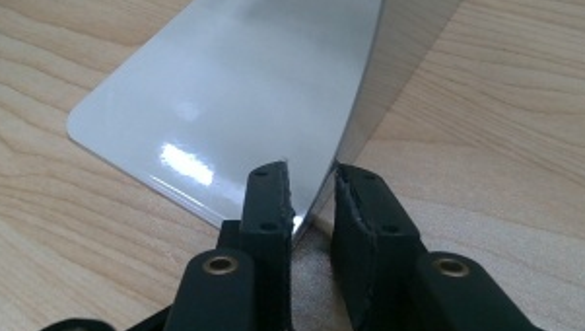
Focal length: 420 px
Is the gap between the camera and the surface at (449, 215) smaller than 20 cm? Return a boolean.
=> true
